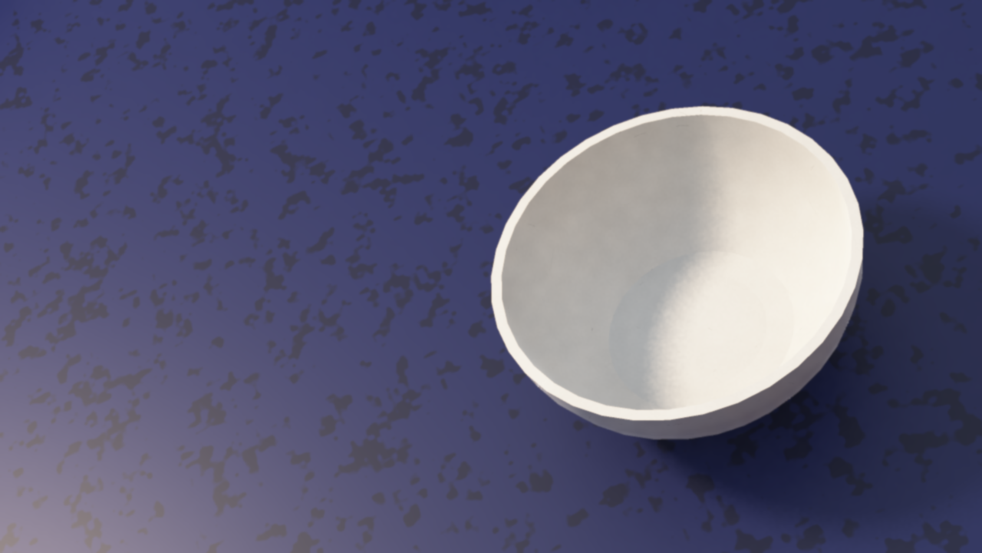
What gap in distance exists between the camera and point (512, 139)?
53.7 centimetres

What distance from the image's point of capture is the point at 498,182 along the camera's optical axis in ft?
1.734

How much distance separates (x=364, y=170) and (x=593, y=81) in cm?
8.6

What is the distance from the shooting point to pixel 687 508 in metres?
0.439

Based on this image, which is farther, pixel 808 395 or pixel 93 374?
pixel 93 374

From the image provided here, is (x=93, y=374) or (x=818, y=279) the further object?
(x=93, y=374)

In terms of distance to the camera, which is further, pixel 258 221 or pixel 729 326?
pixel 258 221

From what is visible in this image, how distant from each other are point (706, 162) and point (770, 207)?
2.4 cm

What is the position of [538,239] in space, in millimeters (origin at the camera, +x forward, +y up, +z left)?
(467, 11, -14)

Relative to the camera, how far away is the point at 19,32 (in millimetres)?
658

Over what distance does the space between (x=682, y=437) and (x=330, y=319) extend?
0.480 feet

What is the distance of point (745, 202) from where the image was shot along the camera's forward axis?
18.56 inches

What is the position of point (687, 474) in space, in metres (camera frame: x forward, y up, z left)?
(0.445, -0.056, -0.056)

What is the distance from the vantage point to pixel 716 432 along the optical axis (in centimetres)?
41.9

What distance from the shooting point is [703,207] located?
478 millimetres

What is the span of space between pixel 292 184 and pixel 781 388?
219mm

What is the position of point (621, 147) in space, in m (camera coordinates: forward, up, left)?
(0.470, 0.038, -0.039)

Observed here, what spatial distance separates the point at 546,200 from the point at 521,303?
0.108 feet

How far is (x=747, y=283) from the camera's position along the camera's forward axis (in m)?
0.470

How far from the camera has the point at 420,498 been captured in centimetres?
46.8

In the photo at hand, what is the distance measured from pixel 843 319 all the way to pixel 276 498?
0.184m
